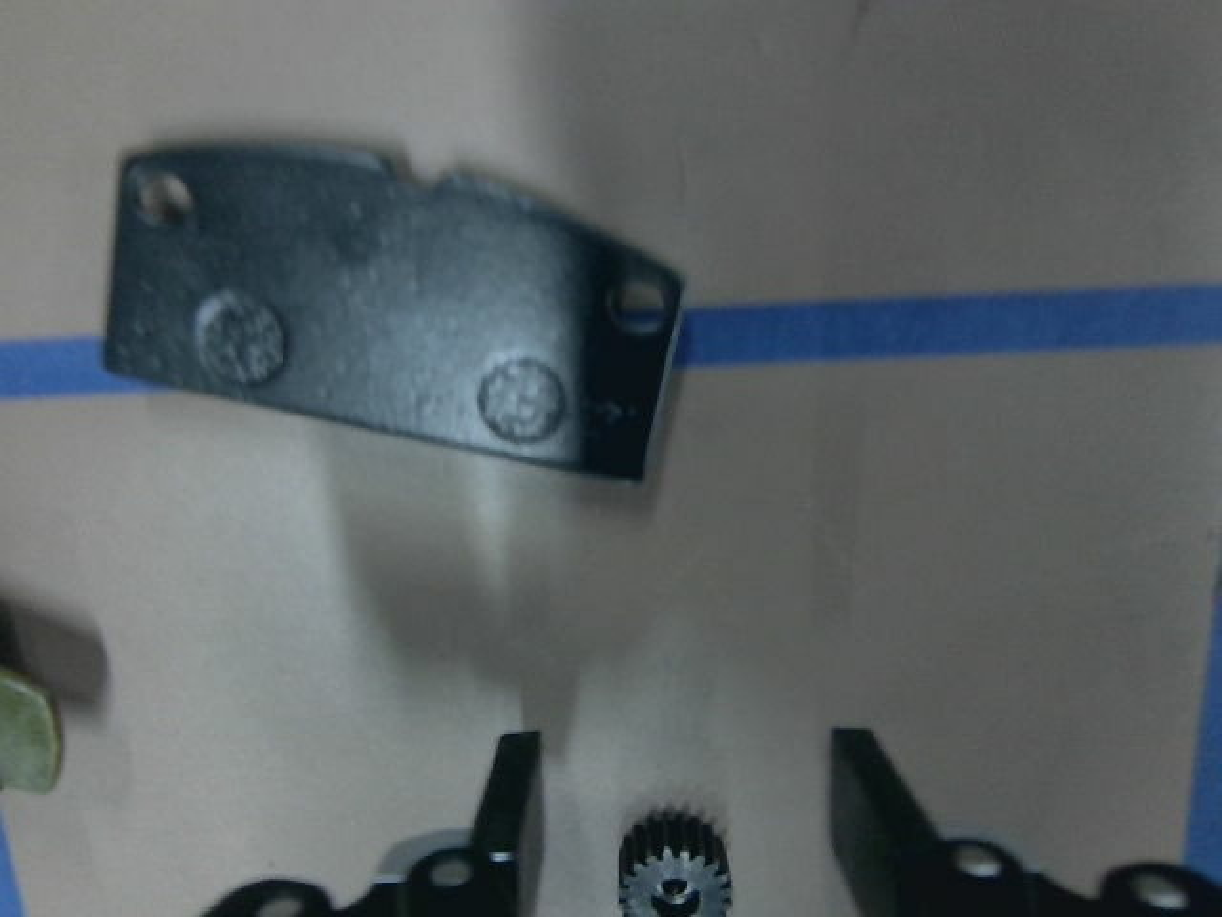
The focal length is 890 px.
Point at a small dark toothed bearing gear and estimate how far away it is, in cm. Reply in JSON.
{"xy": [673, 858], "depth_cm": 16.5}
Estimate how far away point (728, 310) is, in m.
0.15
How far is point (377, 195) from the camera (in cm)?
13.7
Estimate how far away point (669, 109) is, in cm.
14.3
